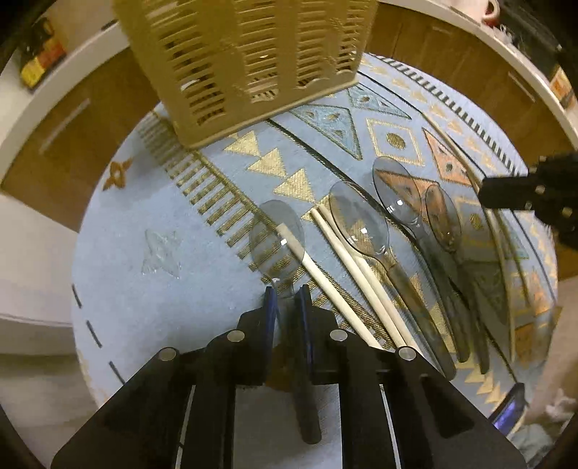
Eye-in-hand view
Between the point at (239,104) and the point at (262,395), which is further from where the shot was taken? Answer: The point at (239,104).
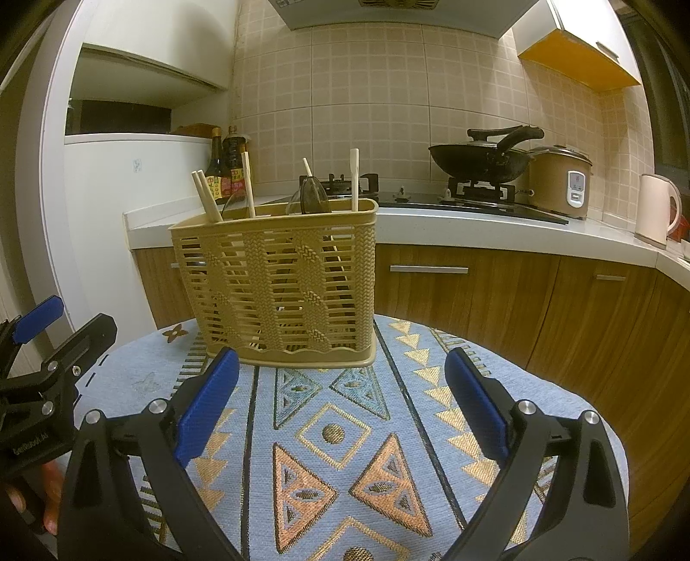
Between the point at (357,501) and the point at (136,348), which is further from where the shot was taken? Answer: The point at (136,348).
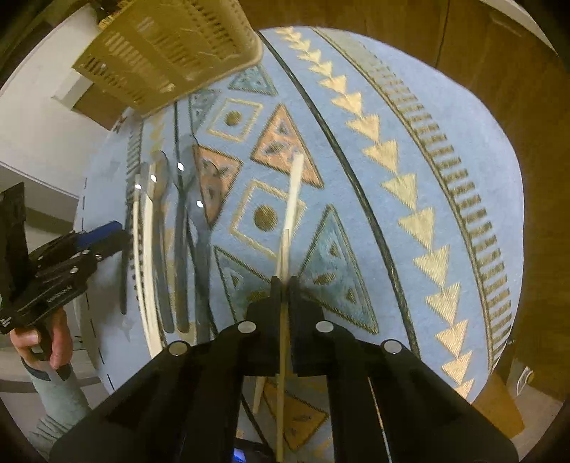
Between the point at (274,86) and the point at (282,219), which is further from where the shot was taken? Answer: The point at (274,86).
